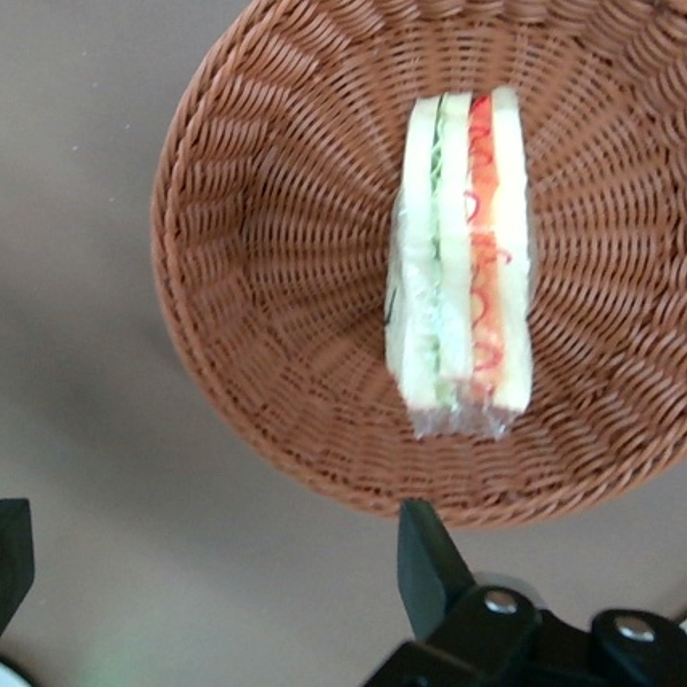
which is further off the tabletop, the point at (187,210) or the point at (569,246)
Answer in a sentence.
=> The point at (187,210) is higher.
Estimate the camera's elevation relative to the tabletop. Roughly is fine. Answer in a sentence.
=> The camera is at 14 inches.
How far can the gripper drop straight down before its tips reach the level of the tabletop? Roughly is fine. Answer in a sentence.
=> I'd estimate 8 inches.
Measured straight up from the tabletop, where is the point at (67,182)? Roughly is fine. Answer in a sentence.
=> It's 0 inches up.
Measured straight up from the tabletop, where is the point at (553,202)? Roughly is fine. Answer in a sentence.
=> Its height is 1 inch.
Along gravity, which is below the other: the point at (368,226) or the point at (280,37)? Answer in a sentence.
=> It's the point at (368,226).
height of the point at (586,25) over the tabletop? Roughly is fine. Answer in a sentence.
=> It's 1 inch up.
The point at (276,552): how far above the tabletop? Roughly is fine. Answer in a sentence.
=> Its height is 0 inches.
